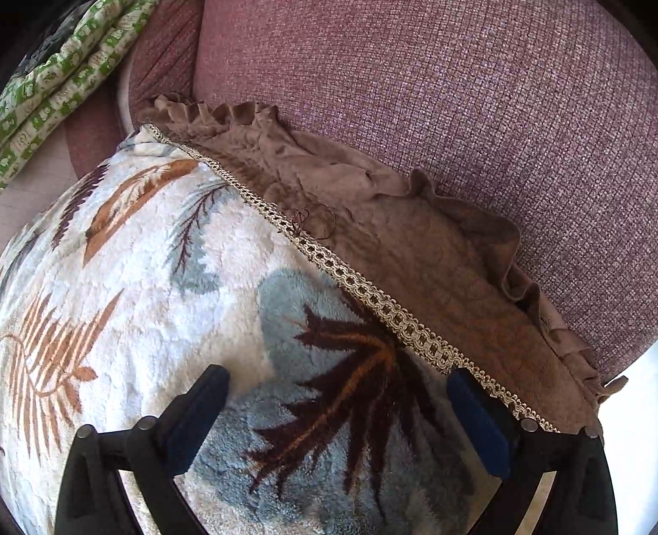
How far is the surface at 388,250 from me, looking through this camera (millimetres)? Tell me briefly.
The camera sees the surface at 388,250 at a depth of 148 mm.
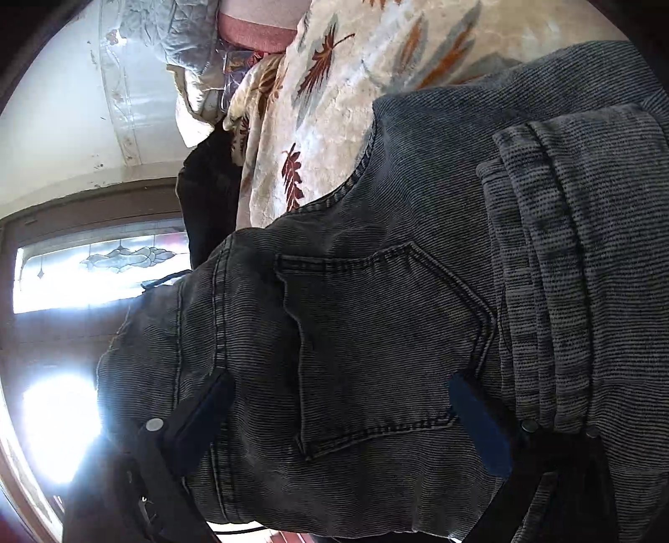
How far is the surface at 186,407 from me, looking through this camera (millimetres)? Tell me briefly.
The camera sees the surface at 186,407 at a depth of 75 mm.
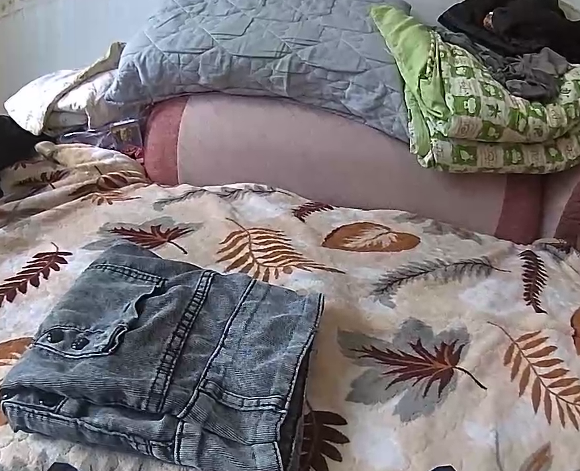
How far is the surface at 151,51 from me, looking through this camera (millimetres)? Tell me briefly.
The camera sees the surface at 151,51 at a depth of 718 mm.
